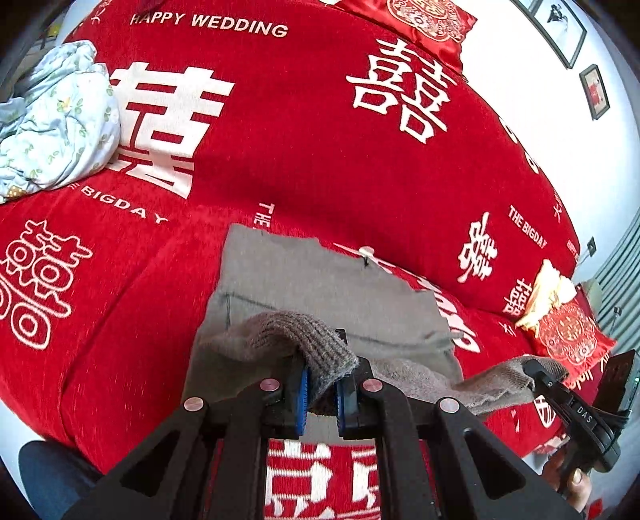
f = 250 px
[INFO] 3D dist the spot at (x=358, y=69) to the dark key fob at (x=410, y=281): not in view
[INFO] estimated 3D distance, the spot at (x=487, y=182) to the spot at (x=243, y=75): 66.7 centimeters
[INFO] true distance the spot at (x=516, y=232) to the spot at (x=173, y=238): 94.2 centimeters
